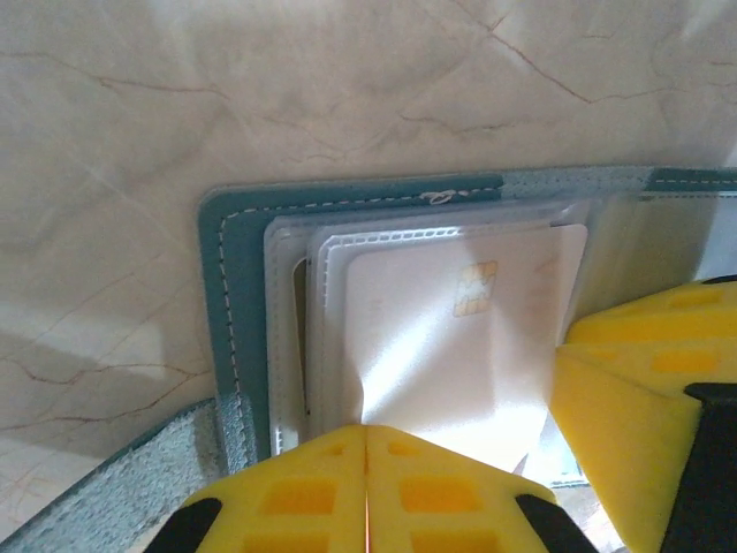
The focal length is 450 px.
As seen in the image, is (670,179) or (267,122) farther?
(670,179)

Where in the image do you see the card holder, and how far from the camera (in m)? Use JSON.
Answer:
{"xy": [236, 300], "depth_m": 0.077}

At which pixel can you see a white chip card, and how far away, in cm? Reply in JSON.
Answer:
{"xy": [449, 347], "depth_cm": 9.1}

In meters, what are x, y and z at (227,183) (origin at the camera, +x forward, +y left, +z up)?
(0.072, 0.021, 0.015)

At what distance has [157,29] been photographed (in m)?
0.06

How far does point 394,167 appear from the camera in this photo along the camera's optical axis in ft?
0.27

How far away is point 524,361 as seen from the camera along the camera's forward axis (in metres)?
0.10

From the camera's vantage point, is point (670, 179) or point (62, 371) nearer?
point (62, 371)

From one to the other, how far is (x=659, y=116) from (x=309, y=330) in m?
0.09

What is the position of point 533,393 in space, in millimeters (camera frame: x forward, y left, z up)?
(107, -41, -27)

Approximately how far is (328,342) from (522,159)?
54mm

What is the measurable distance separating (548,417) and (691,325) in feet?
0.13

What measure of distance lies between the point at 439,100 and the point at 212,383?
0.07 meters

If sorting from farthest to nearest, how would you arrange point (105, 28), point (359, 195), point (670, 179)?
point (670, 179), point (359, 195), point (105, 28)

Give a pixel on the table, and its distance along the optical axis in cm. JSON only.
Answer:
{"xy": [347, 93], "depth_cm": 7.3}

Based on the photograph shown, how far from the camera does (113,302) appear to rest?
0.07 metres

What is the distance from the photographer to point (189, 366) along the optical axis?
0.272 ft

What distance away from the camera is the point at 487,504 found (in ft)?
0.20

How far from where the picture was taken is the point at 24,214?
62mm

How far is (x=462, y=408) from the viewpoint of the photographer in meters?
0.10
